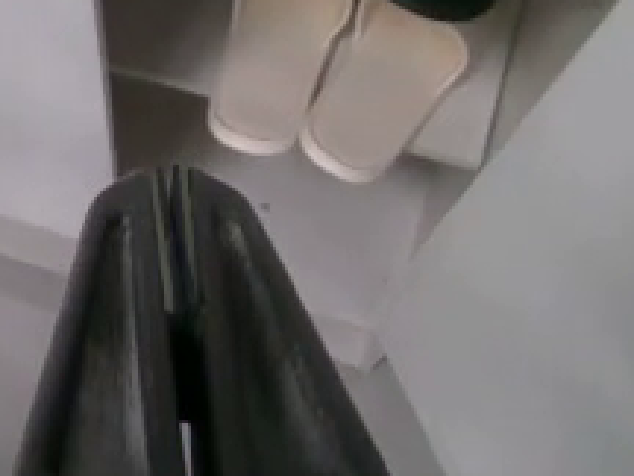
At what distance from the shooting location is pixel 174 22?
800mm

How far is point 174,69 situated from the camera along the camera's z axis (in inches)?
30.75

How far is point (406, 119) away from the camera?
2.514 ft

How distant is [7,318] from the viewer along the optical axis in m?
1.065

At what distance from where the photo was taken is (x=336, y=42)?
794 millimetres
